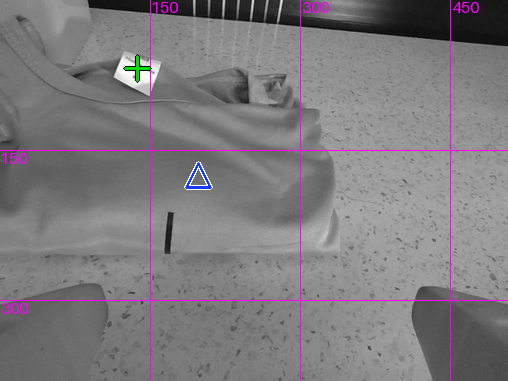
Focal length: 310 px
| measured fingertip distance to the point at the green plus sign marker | 184 millimeters. |
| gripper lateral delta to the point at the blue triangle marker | Left 33 millimeters. |
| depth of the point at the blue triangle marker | 168 millimeters. |
